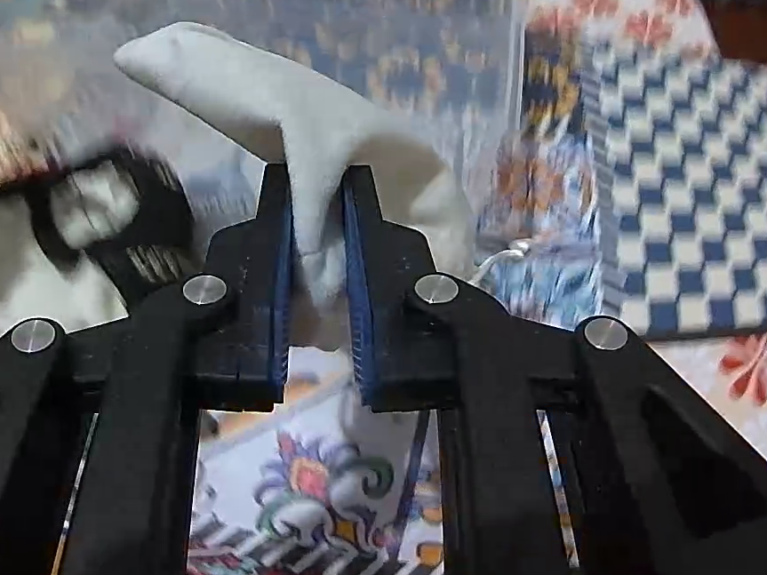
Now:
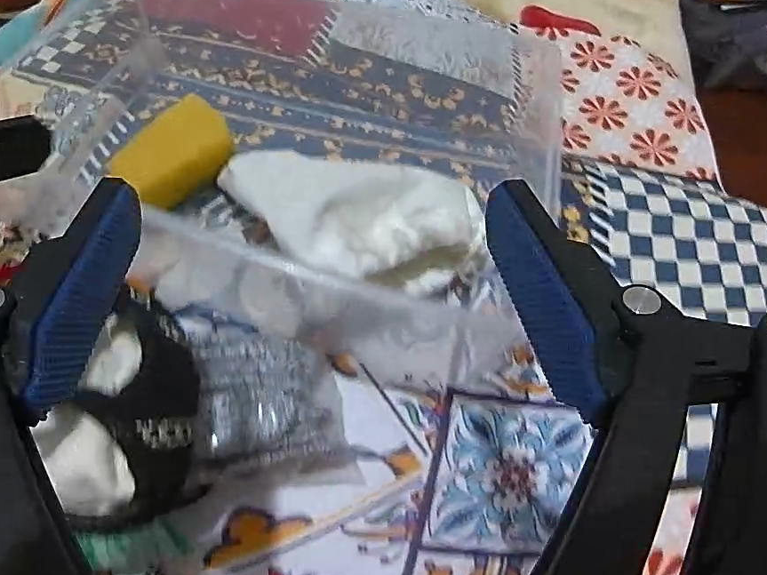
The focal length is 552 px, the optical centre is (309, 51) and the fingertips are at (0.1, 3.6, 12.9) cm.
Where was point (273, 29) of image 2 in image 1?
out of view
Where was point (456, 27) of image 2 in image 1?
out of view
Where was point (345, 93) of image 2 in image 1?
out of view
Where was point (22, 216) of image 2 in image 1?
[37, 126]
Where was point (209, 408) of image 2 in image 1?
[202, 253]
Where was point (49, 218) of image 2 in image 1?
[61, 123]
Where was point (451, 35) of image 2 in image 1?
out of view
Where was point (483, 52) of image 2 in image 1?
out of view
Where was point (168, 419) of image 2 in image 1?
[157, 247]
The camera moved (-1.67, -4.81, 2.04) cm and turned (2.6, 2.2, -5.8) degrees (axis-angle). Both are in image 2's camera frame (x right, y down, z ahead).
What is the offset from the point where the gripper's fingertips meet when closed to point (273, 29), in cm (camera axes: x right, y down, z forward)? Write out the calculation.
Match in image 1: out of view, so can't triangulate
Depth by eye ≈ 32.1 cm
Right of the camera = (x - centre x) × depth / focal length = (273 - 309) × 32.1 / 552 = -2.1 cm
Down from the camera = (y - centre y) × depth / focal length = (29 - 51) × 32.1 / 552 = -1.3 cm
Offset = (right, down, depth) - fingertips = (-2.1, -1.3, 32.1) - (0.1, 3.6, 12.9) = (-2.2, -4.9, 19.2) cm
Would closing now pinch that exact spot? no
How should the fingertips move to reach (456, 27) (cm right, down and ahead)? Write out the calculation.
Match in image 1: out of view, so can't triangulate
Depth by eye ≈ 27.6 cm
Right of the camera ≈ 7.5 cm
Down from the camera ≈ -1.3 cm
Offset = (right, down, depth) - fingertips = (7.5, -1.3, 27.6) - (0.1, 3.6, 12.9) = (7.4, -4.9, 14.7) cm
Would closing now pinch that exact spot? no
